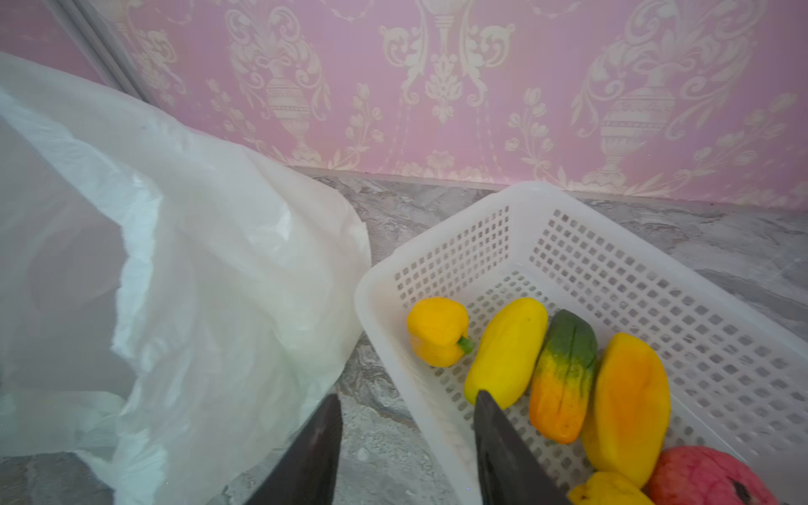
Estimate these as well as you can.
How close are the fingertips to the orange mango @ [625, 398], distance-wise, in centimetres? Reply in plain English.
Measured from the fingertips, the orange mango @ [625, 398] is 25.5 centimetres away.
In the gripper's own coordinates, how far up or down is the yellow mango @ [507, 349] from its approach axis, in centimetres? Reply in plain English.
In the gripper frame, the vertical correction needed to align with the yellow mango @ [507, 349] is 12.0 centimetres down.
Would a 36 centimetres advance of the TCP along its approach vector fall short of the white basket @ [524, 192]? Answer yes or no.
no
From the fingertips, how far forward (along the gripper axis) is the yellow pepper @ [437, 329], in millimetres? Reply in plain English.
In the gripper's forward direction, the gap from the tips to the yellow pepper @ [437, 329] measures 152 millimetres.
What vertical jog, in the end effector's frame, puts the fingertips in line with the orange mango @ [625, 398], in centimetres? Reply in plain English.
For the arm to point straight at the orange mango @ [625, 398], its up/down shift in the end effector's frame is 13.4 centimetres down.
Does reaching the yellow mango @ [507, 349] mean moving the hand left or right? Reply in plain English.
Relative to my fingers, the yellow mango @ [507, 349] is on my right.
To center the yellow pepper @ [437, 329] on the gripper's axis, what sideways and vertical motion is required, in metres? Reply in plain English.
Aligning the claw with the yellow pepper @ [437, 329] in the end effector's frame takes 0.033 metres right and 0.106 metres down.
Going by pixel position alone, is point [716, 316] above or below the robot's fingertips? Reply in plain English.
Point [716, 316] appears above the robot's fingertips in the picture.
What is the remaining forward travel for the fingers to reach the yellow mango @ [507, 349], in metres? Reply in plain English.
The gripper's remaining advance to be level with the yellow mango @ [507, 349] is 0.139 metres.
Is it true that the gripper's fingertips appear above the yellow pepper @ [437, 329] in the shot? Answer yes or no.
No.
